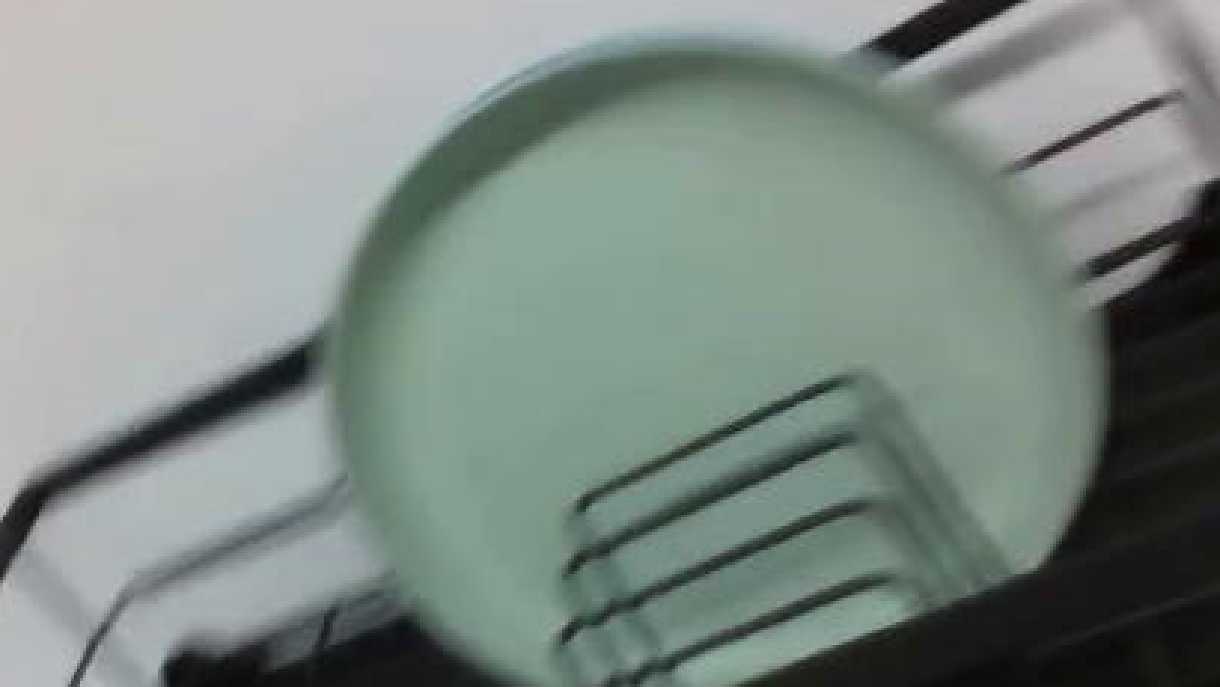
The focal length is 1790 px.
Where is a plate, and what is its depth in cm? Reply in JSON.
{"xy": [665, 236], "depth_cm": 48.4}
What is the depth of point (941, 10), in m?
0.556
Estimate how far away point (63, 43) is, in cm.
61.7
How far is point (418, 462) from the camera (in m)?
0.517
